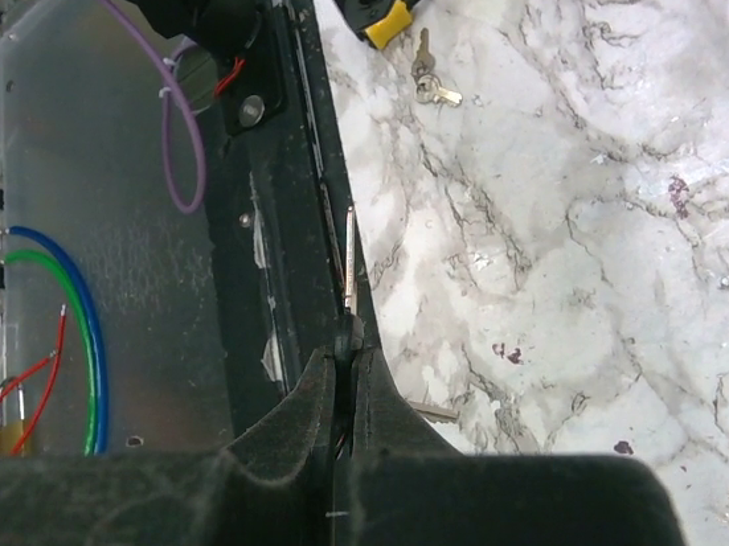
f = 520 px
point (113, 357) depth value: 0.540 metres
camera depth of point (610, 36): 0.324 metres
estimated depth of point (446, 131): 0.376 metres
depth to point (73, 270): 0.598 metres
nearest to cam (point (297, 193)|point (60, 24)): point (297, 193)
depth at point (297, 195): 0.444 metres
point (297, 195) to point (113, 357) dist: 0.273 metres
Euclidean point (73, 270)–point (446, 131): 0.461 metres
